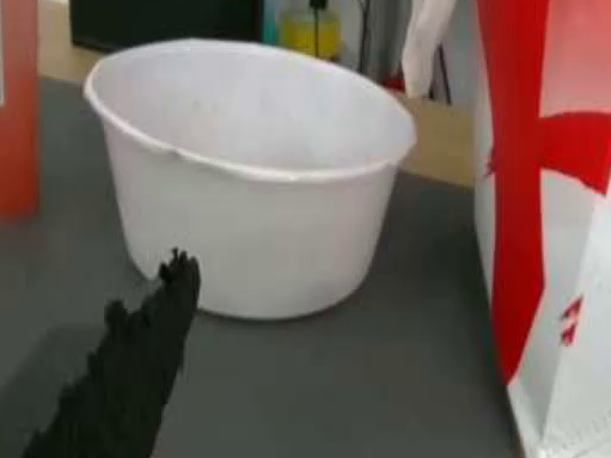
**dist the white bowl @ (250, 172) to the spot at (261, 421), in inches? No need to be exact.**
4 inches

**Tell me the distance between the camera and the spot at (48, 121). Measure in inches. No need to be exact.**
24 inches

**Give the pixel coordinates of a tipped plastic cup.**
no tipped plastic cup in this image

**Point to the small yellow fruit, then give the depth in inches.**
no small yellow fruit in this image

